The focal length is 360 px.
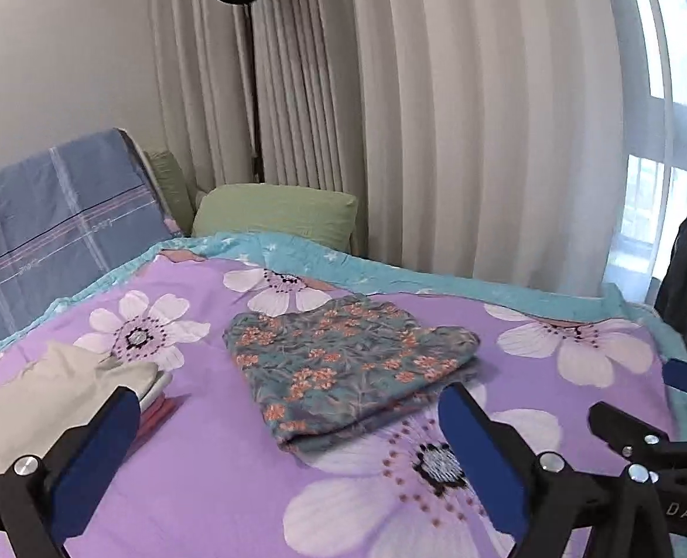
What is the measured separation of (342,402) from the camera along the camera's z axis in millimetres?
290

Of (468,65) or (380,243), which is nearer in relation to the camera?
(468,65)

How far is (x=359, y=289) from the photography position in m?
0.612

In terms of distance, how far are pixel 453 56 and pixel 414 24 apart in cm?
14.2

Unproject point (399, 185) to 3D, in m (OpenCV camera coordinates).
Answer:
(0.161, -0.263, 0.990)

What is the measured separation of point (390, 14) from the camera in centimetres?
78.4

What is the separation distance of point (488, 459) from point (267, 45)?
3.766 ft

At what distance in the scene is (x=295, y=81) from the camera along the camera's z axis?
0.920 metres

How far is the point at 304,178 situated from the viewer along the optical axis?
41.63 inches

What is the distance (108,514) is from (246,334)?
29.3cm

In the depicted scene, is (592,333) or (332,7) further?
(332,7)

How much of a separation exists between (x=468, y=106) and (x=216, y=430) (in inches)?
34.34

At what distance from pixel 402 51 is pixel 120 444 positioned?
996 mm

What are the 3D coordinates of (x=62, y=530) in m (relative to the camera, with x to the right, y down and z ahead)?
(-0.059, 0.056, 0.046)

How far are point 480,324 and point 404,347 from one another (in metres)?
0.134

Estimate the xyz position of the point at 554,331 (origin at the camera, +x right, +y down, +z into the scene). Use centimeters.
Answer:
(27.8, 6.6, 40.8)

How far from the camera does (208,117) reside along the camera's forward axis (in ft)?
3.788

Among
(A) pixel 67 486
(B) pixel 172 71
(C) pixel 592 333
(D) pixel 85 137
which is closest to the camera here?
(A) pixel 67 486

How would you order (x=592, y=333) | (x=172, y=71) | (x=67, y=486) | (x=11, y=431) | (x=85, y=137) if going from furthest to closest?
(x=172, y=71) > (x=85, y=137) > (x=592, y=333) > (x=11, y=431) > (x=67, y=486)

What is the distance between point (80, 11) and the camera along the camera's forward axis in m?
0.797

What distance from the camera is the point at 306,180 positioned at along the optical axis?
1056mm

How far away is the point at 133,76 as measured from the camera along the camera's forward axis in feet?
3.615

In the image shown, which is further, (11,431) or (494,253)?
(494,253)
